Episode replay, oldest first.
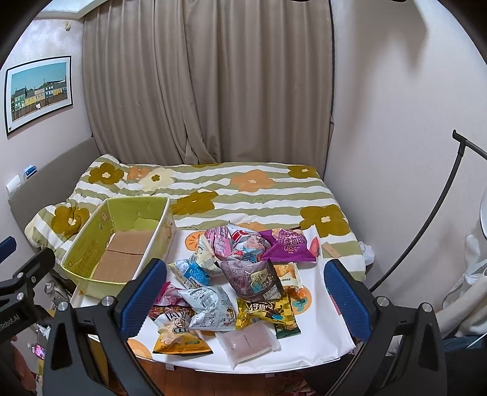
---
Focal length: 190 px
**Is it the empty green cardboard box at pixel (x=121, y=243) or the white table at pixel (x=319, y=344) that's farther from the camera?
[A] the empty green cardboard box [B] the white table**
A

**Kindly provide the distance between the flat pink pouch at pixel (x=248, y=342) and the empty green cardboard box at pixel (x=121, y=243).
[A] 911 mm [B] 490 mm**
B

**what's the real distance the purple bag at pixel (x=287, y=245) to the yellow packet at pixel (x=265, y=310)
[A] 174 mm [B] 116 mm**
A

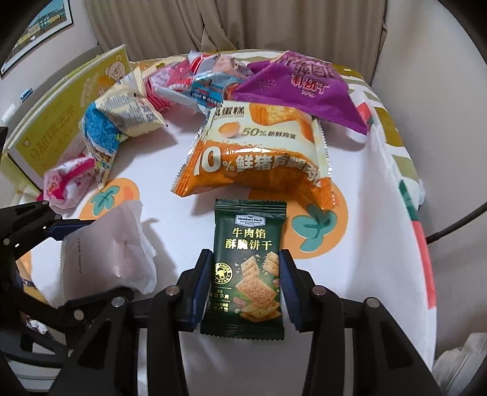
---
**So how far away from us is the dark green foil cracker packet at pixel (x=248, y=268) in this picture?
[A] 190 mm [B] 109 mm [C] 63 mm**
B

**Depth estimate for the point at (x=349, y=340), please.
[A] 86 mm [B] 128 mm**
A

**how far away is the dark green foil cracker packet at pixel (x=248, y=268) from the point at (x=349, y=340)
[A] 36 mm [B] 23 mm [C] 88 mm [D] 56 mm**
C

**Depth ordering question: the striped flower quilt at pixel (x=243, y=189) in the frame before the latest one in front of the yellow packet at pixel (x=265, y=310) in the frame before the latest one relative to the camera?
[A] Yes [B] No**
B

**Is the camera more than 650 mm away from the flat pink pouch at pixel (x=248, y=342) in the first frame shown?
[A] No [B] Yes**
A

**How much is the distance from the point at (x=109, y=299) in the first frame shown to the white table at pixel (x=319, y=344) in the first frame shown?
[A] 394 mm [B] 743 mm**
A

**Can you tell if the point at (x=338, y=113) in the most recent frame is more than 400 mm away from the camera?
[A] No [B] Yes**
A

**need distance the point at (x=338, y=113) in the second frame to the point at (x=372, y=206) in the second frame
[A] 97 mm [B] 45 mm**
A

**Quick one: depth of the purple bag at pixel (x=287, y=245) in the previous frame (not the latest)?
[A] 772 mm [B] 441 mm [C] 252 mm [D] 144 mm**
B

